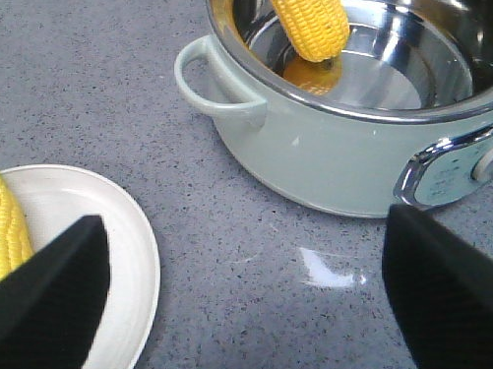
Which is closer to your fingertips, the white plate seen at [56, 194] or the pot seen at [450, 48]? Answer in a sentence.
My pick is the white plate.

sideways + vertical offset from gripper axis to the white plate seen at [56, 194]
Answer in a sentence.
Move 0.145 m left and 0.124 m down.

